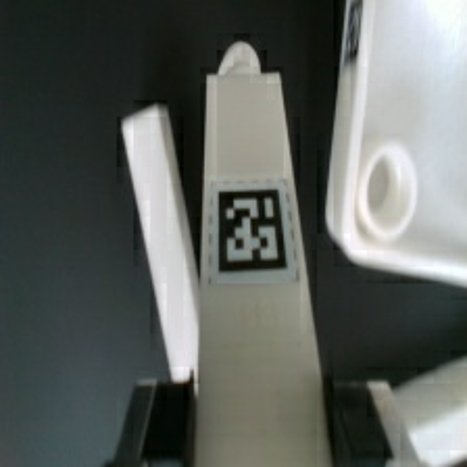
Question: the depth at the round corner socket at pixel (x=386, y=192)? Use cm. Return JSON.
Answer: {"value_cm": 21.2}

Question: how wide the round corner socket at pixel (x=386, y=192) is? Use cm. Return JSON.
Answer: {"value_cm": 3.4}

